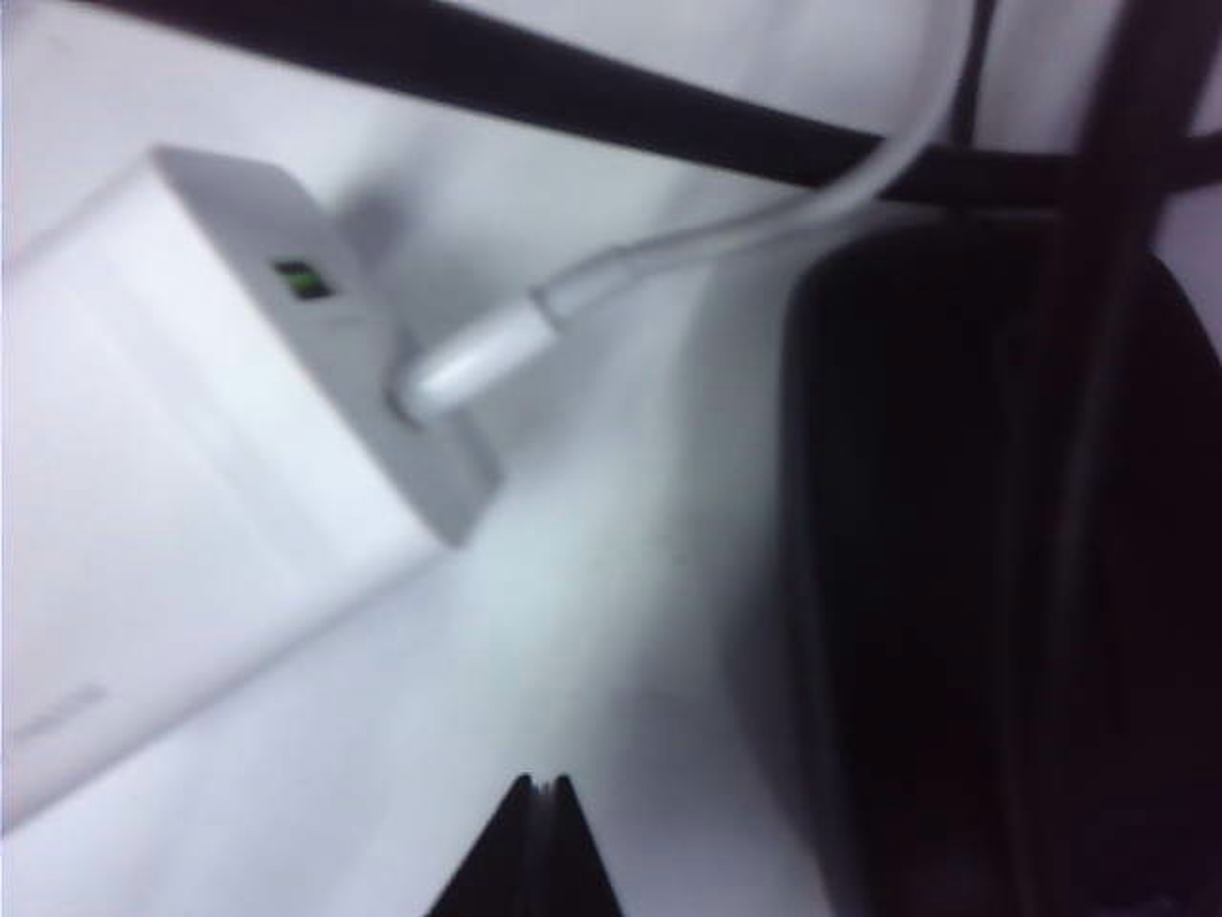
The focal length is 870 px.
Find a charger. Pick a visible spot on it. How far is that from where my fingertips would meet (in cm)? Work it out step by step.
Where the fingertips would meet: pixel (540, 794), depth: about 9.6 cm
Charger: pixel (193, 440), depth: about 8.1 cm
Ahead = object depth - fingertip depth = 8.1 - 9.6 = -1.5 cm
Right of the fingertips: about -3.1 cm
Down from the fingertips: about -3.9 cm
Total distance = sqrt(ahead^2 + right^2 + down^2) = sqrt((-1.5)^2 + (-3.1)^2 + (-3.9)^2) = 5.2 cm
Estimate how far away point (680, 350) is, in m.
0.129
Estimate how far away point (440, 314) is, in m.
0.124
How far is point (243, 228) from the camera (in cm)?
8.6
